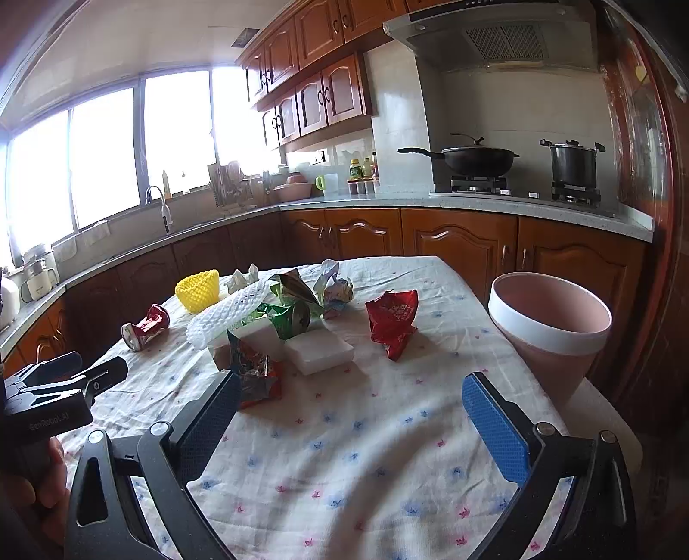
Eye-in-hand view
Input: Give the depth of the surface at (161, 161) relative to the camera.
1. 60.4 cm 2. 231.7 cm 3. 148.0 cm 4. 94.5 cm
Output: 3.
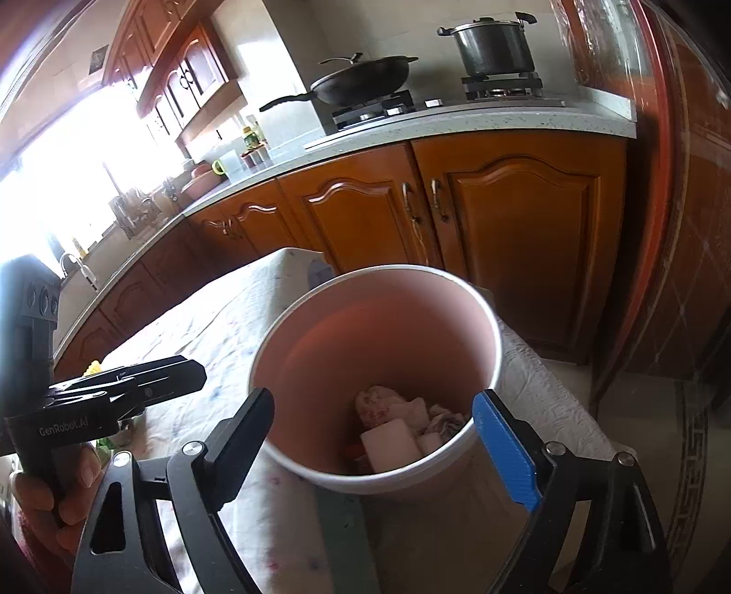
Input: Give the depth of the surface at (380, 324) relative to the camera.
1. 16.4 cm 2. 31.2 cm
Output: 2.
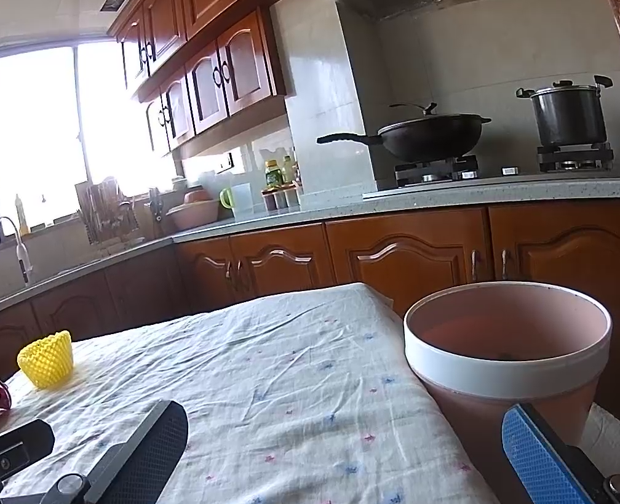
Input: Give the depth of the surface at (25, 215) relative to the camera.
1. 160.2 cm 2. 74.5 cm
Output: 1.
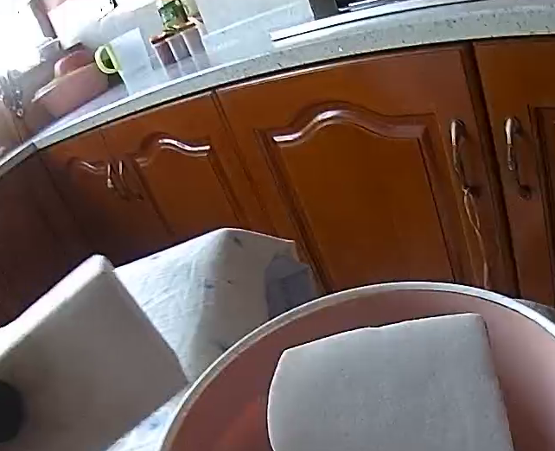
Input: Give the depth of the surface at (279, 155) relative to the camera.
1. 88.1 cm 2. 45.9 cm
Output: 1.
